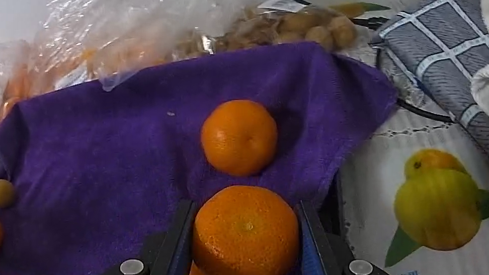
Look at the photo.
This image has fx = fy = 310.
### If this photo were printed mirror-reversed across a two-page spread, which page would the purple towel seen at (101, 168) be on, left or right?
right

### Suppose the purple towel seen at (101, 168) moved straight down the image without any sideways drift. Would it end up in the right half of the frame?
no

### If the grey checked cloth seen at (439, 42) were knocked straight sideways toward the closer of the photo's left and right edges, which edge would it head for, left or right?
right

